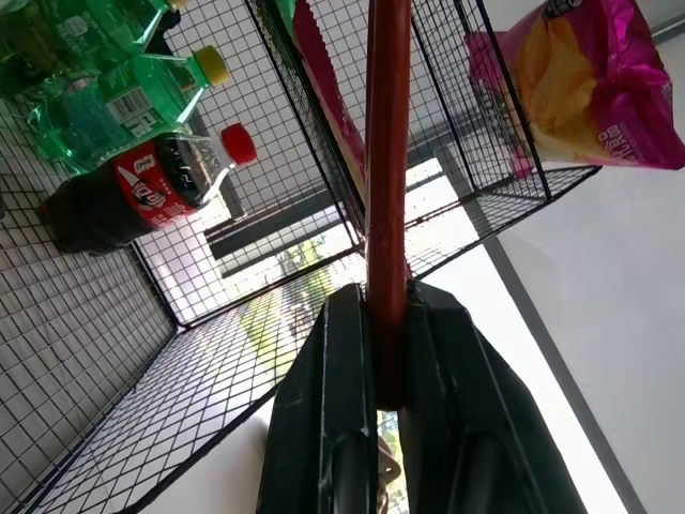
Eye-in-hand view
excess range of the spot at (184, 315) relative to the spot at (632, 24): 18.7 centimetres
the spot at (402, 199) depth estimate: 7.7 centimetres
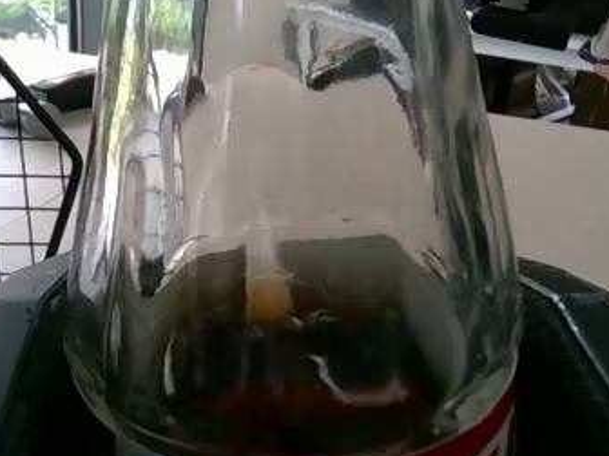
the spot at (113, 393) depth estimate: 6.2 centimetres
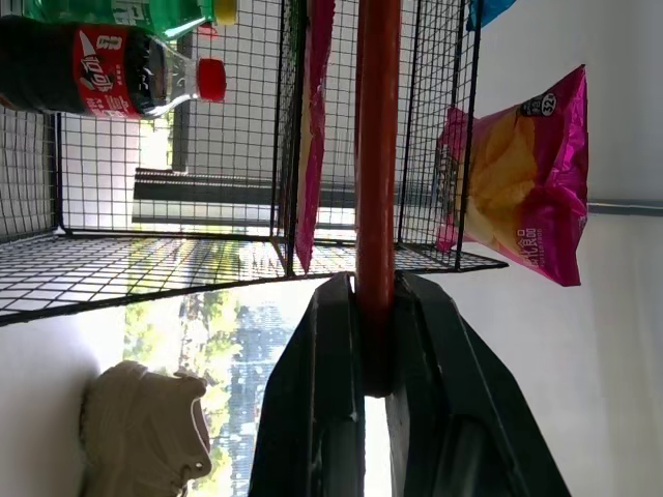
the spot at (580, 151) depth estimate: 26.4 centimetres
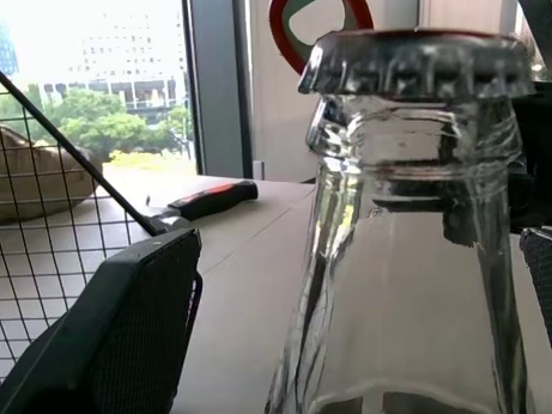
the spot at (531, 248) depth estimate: 9.7 centimetres
